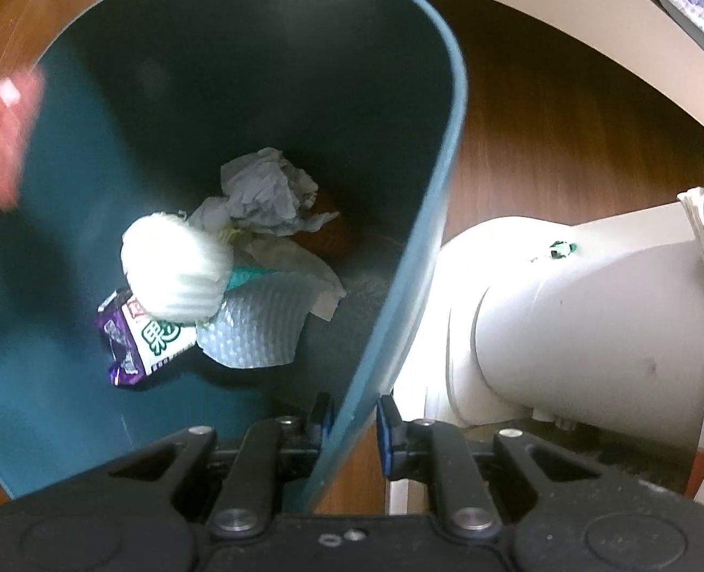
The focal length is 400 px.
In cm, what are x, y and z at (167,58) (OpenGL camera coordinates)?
(-8.5, 10.6, -15.1)

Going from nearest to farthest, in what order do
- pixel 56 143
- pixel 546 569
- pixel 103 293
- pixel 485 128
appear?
pixel 546 569 → pixel 56 143 → pixel 103 293 → pixel 485 128

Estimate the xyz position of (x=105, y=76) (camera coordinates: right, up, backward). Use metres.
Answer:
(-0.122, 0.106, -0.153)

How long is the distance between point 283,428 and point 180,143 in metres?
0.18

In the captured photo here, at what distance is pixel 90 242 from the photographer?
20.3cm

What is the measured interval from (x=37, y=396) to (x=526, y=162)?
1.934 feet

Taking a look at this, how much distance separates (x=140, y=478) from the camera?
0.07 metres

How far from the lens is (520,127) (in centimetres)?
51.1

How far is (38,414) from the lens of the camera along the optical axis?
0.16 meters

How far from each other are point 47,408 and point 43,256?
0.09 meters

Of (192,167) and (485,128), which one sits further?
(485,128)

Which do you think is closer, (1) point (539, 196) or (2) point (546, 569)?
(2) point (546, 569)

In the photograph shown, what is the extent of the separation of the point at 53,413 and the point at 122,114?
168 millimetres

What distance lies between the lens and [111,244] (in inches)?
8.50

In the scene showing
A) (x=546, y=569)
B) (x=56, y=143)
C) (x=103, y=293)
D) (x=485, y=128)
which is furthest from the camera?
(x=485, y=128)

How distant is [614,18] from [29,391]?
1.661ft

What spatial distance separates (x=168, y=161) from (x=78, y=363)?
133 millimetres

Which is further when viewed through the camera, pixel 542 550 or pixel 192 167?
pixel 192 167

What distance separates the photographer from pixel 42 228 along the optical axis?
169 millimetres

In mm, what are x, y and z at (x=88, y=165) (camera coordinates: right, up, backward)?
(-146, 69, -182)

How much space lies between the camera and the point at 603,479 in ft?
0.19

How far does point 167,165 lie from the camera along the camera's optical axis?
216 millimetres

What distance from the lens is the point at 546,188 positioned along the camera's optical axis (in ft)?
1.70
